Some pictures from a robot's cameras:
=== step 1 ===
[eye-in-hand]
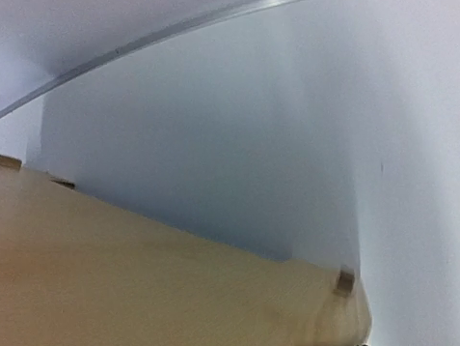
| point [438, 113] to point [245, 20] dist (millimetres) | 219 |
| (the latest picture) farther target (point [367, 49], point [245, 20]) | point [245, 20] |
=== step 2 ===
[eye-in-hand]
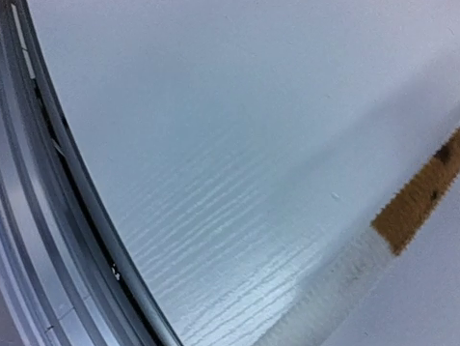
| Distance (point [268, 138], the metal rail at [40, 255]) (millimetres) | 165 |
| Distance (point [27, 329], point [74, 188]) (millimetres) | 109 |
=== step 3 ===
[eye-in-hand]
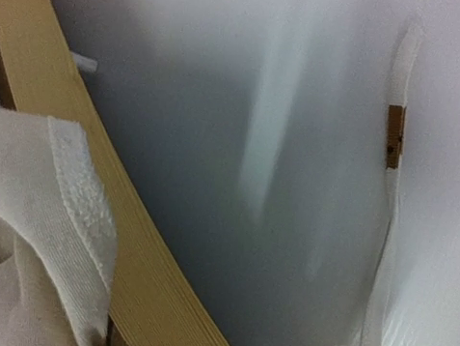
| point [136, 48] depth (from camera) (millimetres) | 206 |
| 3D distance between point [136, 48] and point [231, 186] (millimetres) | 112 |
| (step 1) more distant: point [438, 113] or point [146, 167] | point [146, 167] |
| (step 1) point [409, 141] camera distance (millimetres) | 258 |
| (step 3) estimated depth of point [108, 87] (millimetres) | 212 |
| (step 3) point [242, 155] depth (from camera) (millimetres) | 183 |
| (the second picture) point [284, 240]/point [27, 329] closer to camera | point [284, 240] |
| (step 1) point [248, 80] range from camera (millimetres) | 321 |
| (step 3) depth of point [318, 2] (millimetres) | 169 |
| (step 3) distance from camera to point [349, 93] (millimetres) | 165 |
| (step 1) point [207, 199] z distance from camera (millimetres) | 310 |
